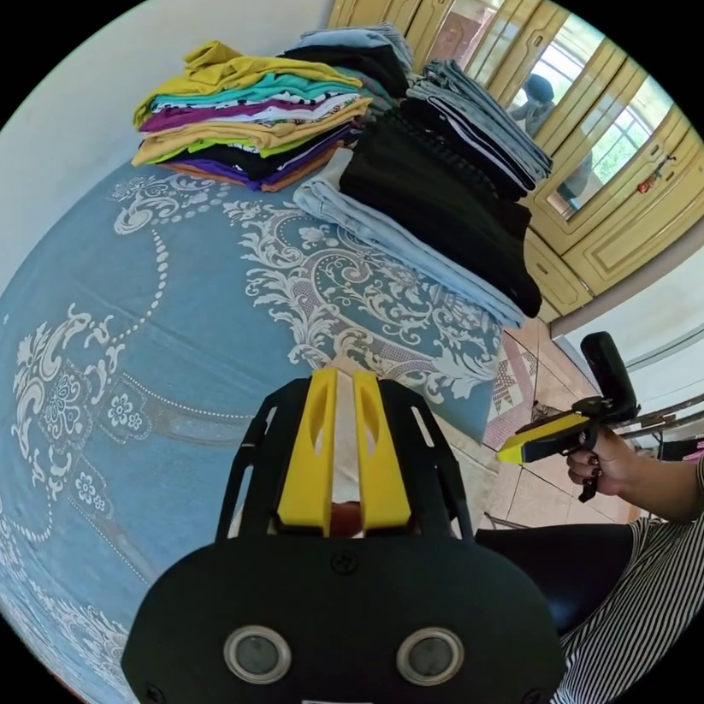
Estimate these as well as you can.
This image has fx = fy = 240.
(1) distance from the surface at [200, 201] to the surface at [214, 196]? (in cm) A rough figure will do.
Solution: ~3 centimeters.
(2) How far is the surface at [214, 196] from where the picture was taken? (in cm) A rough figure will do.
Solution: ~36 centimeters.
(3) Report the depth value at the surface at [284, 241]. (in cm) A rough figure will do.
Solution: ~34 centimeters.
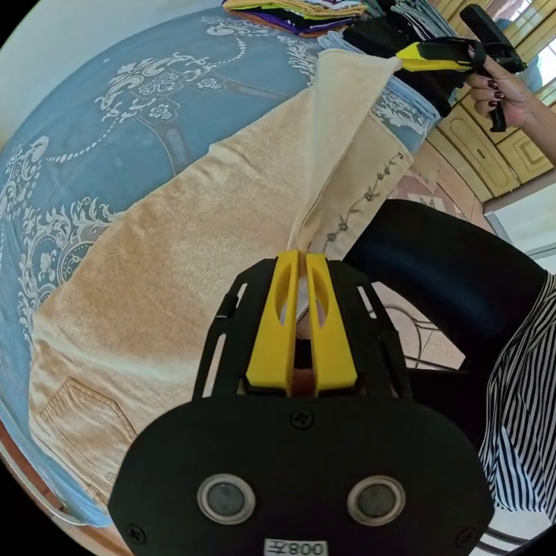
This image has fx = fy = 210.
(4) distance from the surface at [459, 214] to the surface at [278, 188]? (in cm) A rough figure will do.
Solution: ~161 centimeters.
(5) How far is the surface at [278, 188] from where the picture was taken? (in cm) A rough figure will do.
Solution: ~28 centimeters.
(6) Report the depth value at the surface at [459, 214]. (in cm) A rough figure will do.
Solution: ~111 centimeters.
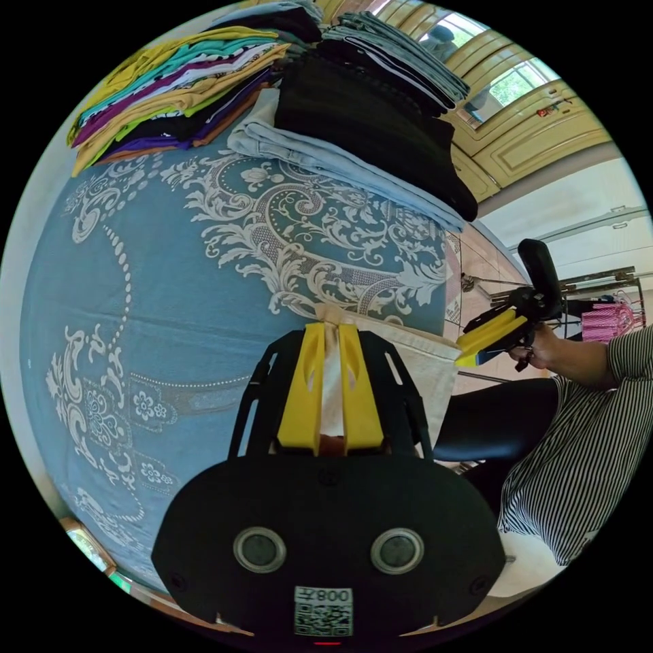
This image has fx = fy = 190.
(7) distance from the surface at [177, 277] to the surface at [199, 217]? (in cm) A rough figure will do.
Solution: ~9 centimeters.
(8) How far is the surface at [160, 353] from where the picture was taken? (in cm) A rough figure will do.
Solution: ~18 centimeters.
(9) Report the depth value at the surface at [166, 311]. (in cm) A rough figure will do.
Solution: ~19 centimeters.
